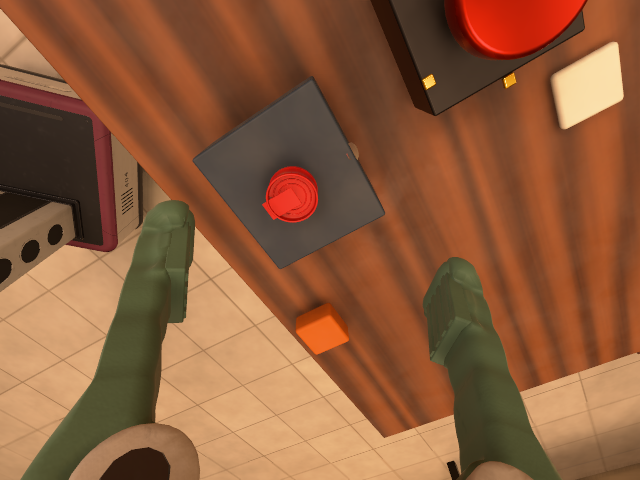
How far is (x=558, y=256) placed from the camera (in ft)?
1.143

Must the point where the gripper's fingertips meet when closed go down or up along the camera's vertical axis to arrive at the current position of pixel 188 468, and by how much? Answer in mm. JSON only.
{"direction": "down", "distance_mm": 28}

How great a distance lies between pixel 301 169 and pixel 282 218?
0.037 meters

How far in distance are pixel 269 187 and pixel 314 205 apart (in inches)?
1.31

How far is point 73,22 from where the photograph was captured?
9.32 inches

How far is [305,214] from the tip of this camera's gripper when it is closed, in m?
0.094

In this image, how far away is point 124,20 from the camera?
0.237m

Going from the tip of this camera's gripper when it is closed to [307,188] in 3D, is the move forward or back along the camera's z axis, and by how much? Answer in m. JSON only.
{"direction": "forward", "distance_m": 0.080}

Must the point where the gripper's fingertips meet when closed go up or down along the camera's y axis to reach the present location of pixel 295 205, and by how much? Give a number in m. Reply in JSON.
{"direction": "up", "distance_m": 0.032}

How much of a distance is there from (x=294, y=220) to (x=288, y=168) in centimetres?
3.6

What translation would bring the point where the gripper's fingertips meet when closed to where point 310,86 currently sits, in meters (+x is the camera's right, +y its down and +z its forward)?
(-0.005, -0.105, 0.064)

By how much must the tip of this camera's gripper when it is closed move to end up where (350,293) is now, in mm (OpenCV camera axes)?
(36, 54, 232)

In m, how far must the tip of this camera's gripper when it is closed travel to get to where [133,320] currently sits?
0.076

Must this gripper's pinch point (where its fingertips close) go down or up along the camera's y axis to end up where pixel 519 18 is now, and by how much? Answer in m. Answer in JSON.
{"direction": "up", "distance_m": 0.117}

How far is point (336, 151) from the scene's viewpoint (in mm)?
220

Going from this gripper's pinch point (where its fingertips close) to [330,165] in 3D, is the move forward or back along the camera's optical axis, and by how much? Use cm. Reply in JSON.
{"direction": "forward", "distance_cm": 8.9}

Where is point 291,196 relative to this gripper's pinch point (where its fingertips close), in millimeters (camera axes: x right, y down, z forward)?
(-19, -38, 81)

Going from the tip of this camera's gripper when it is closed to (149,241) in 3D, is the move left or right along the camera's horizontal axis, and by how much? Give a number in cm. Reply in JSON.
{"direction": "left", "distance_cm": 5.4}

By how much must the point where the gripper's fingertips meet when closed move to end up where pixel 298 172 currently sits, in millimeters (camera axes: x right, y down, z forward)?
(-14, -54, 78)

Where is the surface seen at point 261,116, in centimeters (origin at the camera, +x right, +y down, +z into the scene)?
(-3.8, -8.1, 20.8)
